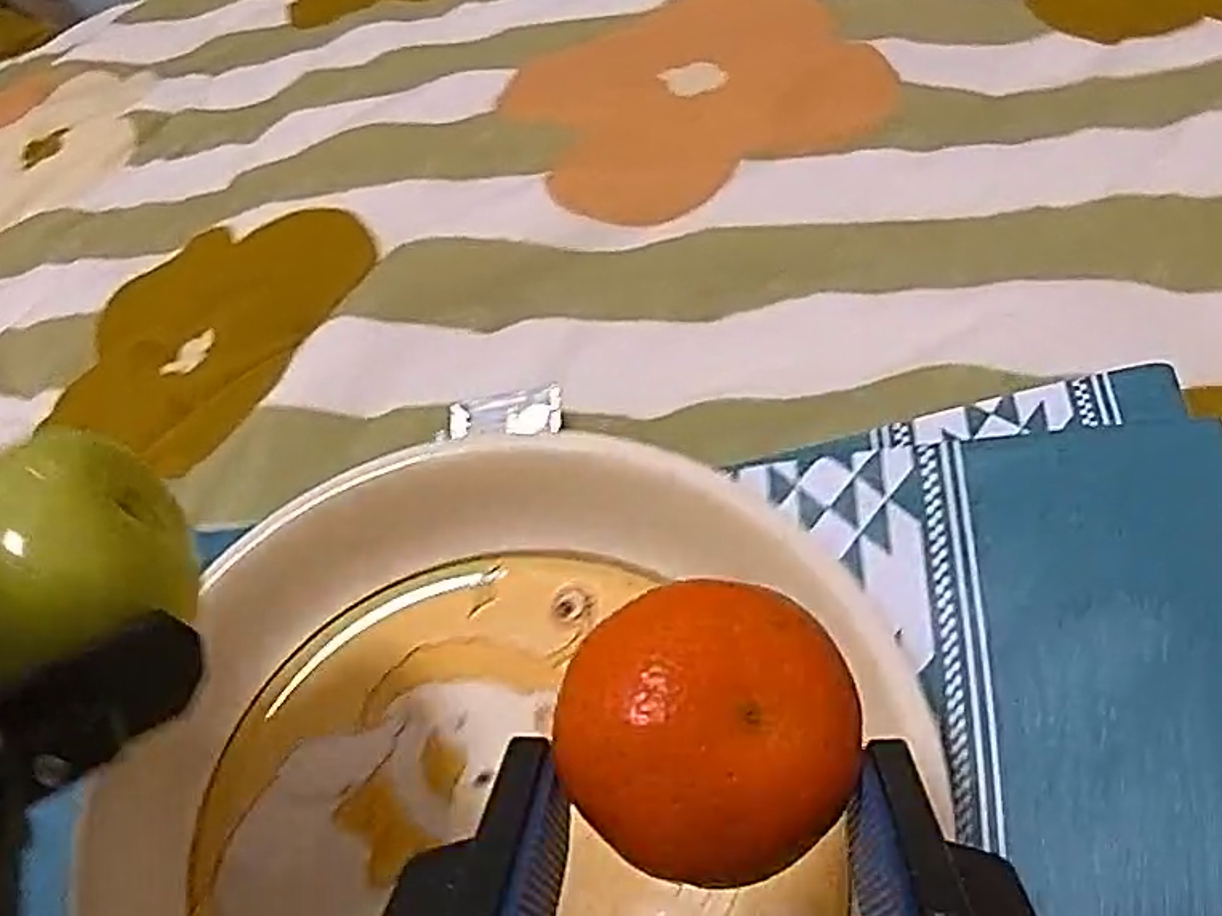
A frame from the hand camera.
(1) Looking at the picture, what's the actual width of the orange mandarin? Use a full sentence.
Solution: To grasp the orange mandarin, the gripper must open about 34 mm.
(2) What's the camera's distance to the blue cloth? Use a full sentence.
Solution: Looking through the camera, the blue cloth is about 204 mm away.
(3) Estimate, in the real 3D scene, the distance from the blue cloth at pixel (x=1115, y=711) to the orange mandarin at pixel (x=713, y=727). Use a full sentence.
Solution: The estimated distance from the orange mandarin to the blue cloth is 138 mm.
